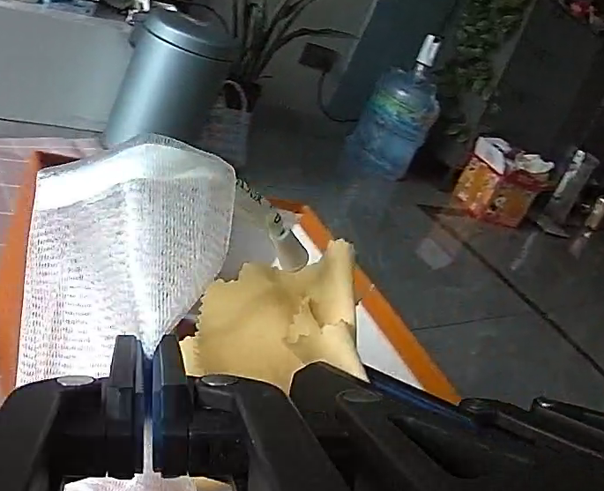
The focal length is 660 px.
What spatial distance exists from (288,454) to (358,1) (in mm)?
2367

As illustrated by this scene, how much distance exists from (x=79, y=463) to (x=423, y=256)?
6.349 feet

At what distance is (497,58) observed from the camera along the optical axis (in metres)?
2.45

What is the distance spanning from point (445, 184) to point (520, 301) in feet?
2.69

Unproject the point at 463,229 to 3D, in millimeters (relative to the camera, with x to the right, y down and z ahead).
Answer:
(600, -51, 2385)

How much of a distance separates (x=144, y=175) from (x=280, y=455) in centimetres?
8.4

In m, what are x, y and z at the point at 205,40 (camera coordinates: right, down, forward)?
(-0.216, -0.479, 1.480)

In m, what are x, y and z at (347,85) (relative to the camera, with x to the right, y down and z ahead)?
(0.187, -0.600, 2.462)

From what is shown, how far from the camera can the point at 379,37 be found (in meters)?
2.40

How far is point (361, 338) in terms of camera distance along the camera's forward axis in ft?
1.40

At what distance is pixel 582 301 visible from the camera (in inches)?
92.59

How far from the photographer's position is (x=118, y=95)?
1.57 metres

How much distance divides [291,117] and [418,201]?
56.3 centimetres

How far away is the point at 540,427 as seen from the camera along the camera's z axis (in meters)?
0.17

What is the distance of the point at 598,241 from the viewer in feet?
10.90

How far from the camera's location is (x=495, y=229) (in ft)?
8.48

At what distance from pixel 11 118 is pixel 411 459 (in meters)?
1.65

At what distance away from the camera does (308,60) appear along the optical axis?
7.567ft
